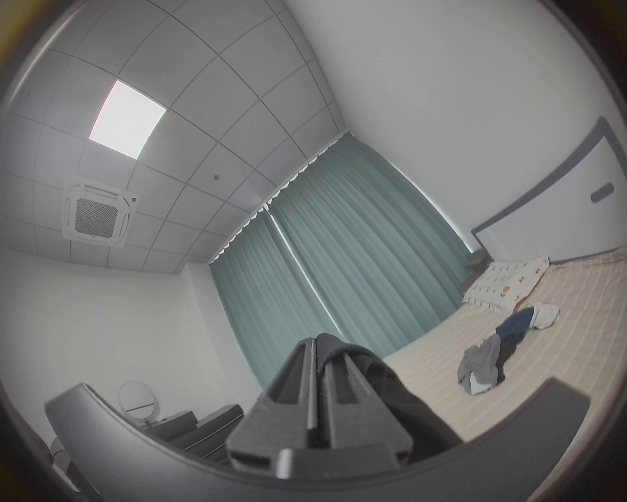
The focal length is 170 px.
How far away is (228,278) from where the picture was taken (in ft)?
8.91

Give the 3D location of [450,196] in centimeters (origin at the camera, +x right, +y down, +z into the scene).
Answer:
(123.9, -49.0, 122.2)

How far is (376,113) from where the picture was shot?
1287mm

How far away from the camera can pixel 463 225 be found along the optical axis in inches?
50.76

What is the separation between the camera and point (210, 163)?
158.1cm

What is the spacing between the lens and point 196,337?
2193mm

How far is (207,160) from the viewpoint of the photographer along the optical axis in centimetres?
152.1

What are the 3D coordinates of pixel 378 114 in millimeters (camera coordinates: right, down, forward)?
(620, -1298, 1278)

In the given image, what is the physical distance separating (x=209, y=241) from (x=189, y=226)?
0.52 m

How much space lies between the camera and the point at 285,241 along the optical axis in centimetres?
232.9

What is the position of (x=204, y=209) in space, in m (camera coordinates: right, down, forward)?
(-1.479, -0.564, 2.027)

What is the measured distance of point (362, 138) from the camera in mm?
1991

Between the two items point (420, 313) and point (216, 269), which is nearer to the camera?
point (420, 313)

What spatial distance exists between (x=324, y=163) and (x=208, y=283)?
9.114 ft

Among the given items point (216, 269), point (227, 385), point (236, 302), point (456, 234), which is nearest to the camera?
point (456, 234)

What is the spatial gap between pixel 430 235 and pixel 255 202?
240.7cm

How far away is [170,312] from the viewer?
2125mm

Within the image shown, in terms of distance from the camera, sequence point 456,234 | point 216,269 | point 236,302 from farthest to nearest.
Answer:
1. point 216,269
2. point 236,302
3. point 456,234

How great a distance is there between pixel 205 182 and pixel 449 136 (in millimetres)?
2374

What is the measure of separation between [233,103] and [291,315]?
2469 millimetres

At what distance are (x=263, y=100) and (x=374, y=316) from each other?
2.54m

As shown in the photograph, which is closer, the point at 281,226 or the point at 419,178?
the point at 419,178
